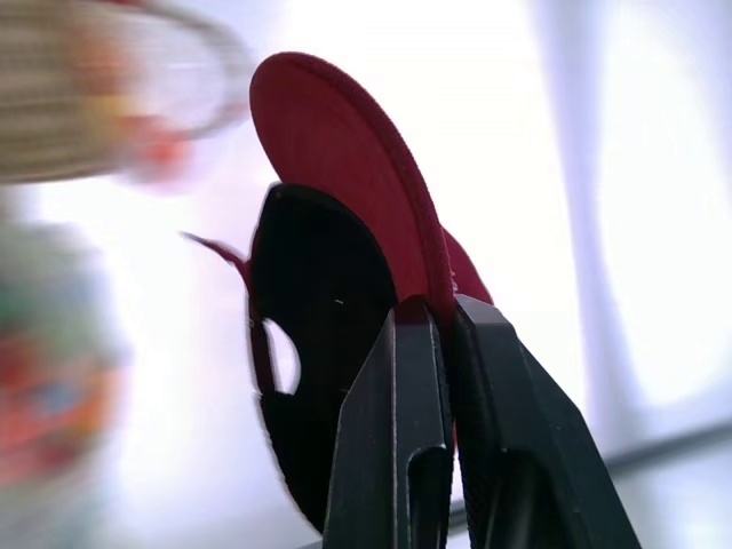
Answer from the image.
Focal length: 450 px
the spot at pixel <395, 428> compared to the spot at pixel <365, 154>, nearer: spot at pixel <395, 428>
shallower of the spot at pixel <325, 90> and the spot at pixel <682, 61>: spot at pixel <325, 90>
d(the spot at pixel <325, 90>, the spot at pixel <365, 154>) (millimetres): 18
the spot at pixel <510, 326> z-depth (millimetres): 79
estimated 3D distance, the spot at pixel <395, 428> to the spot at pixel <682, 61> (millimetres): 1050
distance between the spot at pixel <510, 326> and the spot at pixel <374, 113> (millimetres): 51
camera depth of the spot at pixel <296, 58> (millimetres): 113
